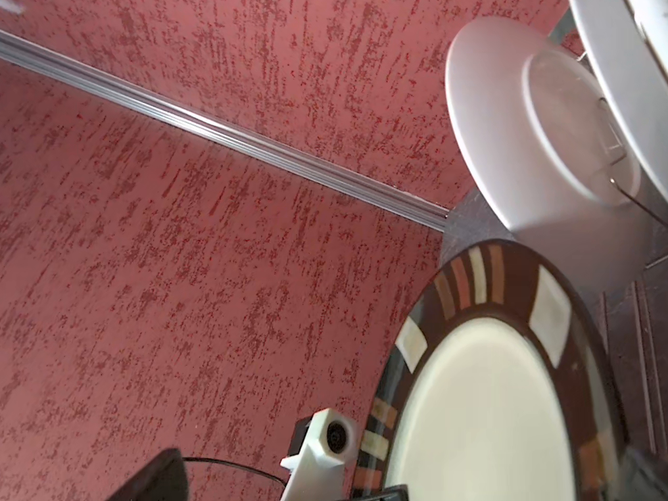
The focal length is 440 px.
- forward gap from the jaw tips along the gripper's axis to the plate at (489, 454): 66 mm
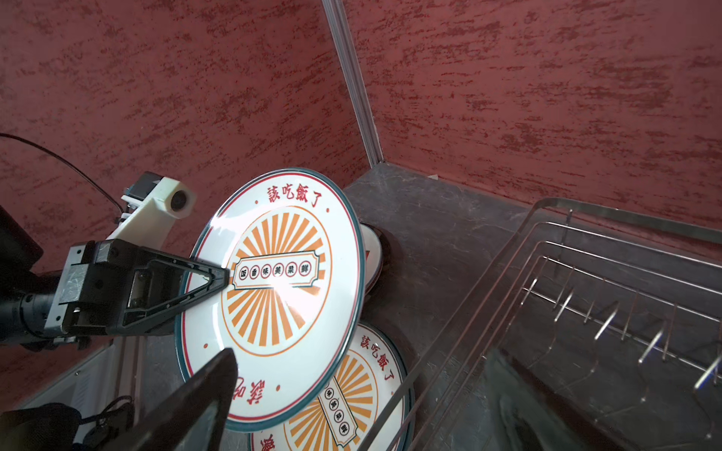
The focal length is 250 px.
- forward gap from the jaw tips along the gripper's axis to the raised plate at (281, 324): 73 mm
